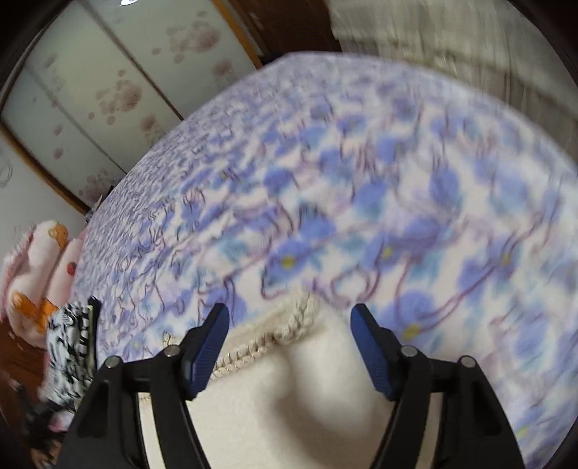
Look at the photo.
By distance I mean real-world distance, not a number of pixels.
From pixel (279, 82), how far is pixel (286, 334)? 727 millimetres
Checking: how far is pixel (383, 359) from my camera right now? 71 millimetres
nearer the camera? pixel (370, 431) or pixel (199, 68) pixel (370, 431)
Which one is more in the foreground, pixel (286, 334) or pixel (396, 211)? pixel (286, 334)
depth from camera for pixel (380, 254) 188 millimetres
